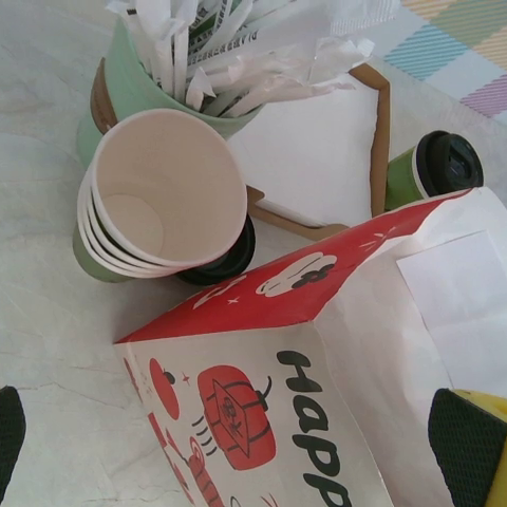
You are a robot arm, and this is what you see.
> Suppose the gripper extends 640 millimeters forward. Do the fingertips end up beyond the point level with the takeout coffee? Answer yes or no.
Yes
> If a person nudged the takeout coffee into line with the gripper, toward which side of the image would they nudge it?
left
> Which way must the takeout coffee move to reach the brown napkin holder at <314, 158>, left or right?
left
